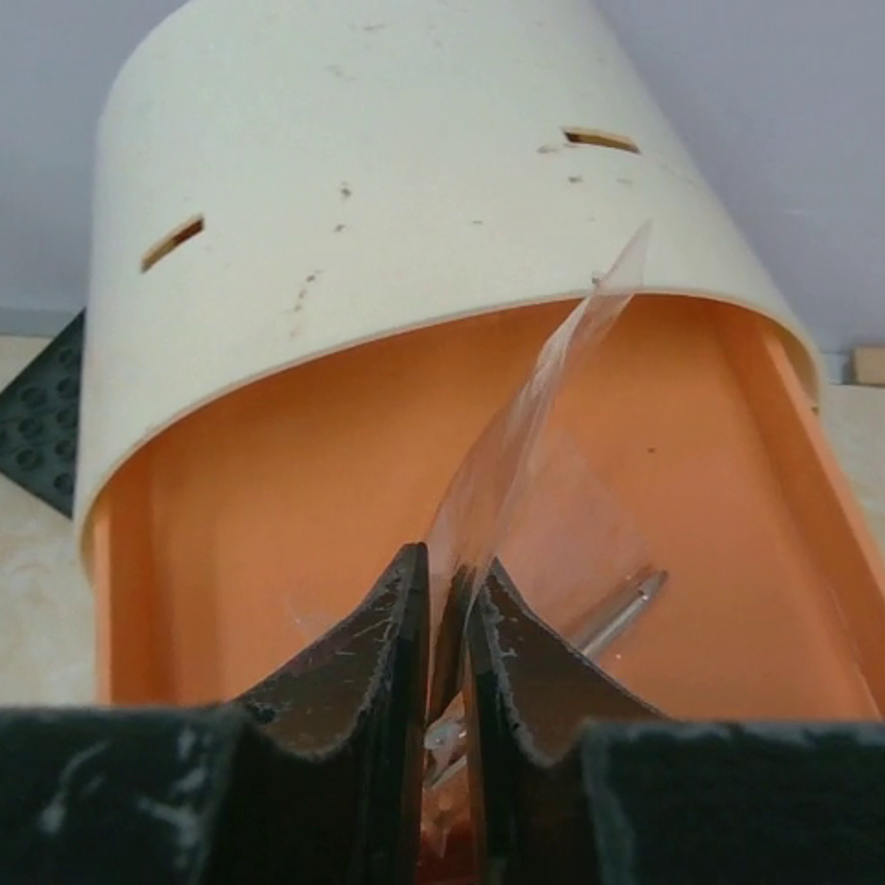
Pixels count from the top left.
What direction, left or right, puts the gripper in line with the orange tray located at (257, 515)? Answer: Left.
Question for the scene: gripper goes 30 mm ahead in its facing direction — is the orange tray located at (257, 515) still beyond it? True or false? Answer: true
